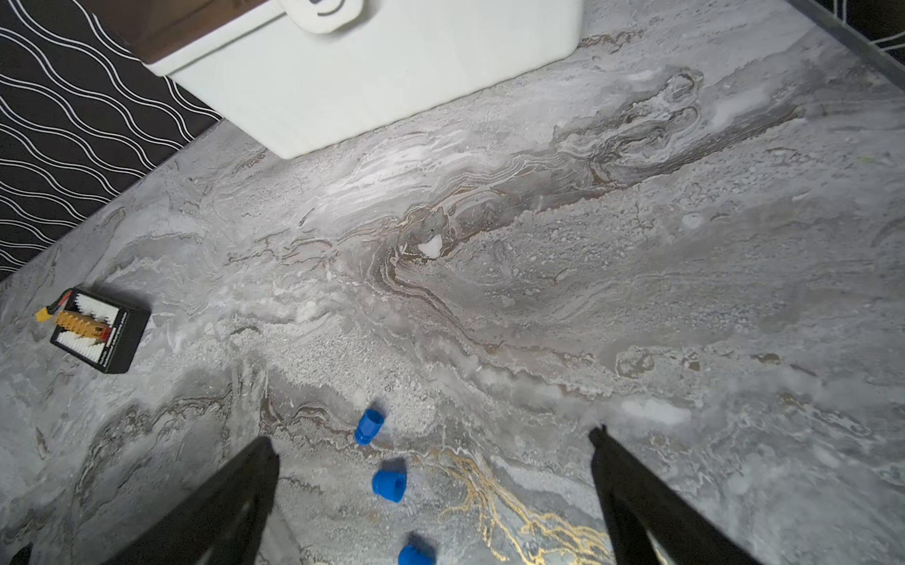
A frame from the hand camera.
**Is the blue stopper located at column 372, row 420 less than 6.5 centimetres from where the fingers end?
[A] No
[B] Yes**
[A] No

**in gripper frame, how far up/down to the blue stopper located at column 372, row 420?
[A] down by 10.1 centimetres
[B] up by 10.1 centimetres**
[A] down by 10.1 centimetres

